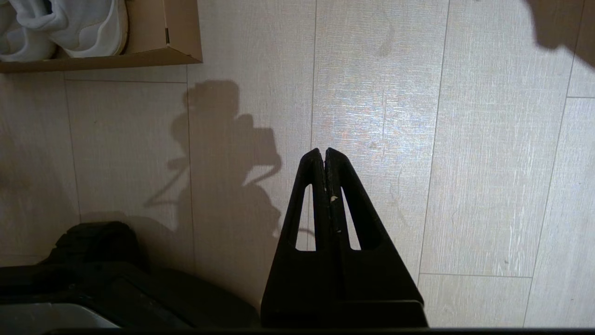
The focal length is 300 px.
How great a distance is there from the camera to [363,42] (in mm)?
461

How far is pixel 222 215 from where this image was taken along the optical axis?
526 mm

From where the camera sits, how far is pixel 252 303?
552 mm

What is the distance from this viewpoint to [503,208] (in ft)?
1.711

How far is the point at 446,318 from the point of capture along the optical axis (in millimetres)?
561

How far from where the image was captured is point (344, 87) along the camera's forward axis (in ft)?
1.563

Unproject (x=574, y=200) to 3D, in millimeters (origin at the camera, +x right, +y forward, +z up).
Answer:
(482, 516, -52)

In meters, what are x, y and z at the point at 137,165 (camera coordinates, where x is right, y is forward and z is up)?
(-0.282, 0.507, 0.010)

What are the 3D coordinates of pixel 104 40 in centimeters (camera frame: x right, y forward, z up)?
(-28.9, 42.7, 19.2)

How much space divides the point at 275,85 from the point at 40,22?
1.038 ft

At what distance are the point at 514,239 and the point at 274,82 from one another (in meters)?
0.510

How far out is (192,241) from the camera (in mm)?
537

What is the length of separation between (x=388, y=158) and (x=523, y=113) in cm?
23.4

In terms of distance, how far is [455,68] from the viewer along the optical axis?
471mm

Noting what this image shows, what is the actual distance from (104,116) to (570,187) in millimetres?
809

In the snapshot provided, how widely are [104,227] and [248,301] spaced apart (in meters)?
0.279

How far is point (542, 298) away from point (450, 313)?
0.175 meters

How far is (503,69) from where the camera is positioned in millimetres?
471
